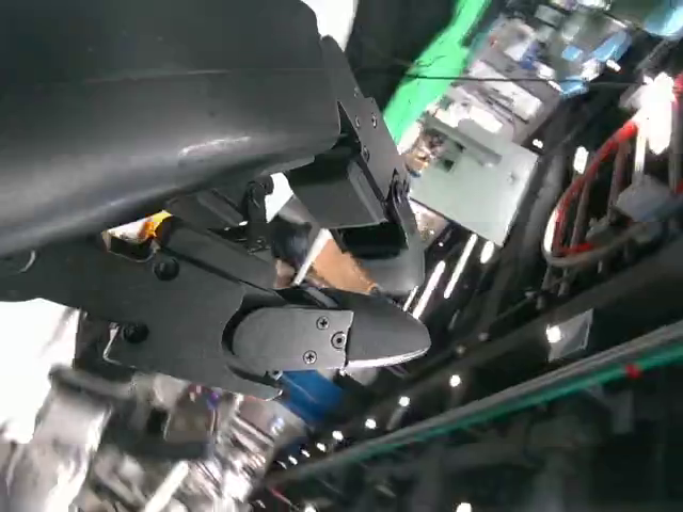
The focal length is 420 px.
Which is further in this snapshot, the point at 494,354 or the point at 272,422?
the point at 272,422

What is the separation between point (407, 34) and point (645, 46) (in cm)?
400.3

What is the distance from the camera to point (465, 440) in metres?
3.758

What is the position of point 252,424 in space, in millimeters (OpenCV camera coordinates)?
(-1186, 2093, 5245)

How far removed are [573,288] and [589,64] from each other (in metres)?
3.031

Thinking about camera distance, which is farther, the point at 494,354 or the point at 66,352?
the point at 494,354

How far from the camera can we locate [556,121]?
501.2 centimetres

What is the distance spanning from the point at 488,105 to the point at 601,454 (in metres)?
3.805

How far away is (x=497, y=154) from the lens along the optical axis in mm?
1453

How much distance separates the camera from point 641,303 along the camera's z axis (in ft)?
9.314

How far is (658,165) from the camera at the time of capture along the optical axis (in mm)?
3235

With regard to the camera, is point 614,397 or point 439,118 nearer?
point 439,118

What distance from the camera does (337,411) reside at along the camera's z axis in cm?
547.9

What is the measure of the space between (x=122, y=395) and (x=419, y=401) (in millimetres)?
4547

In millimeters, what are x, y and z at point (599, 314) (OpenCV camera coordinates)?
(1828, 412, 3026)

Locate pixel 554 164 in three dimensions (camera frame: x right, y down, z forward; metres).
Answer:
(2.362, -1.064, 4.767)

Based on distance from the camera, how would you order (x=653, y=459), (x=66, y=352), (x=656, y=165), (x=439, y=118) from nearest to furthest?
(x=66, y=352) < (x=439, y=118) < (x=653, y=459) < (x=656, y=165)

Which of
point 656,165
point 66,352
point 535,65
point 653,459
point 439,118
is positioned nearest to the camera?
point 66,352

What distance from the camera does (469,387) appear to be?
4176 mm

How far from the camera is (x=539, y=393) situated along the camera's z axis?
305.4 centimetres

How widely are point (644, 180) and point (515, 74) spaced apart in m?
2.443

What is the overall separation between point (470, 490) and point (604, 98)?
4.165 meters

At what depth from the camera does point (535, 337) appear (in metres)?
3.429
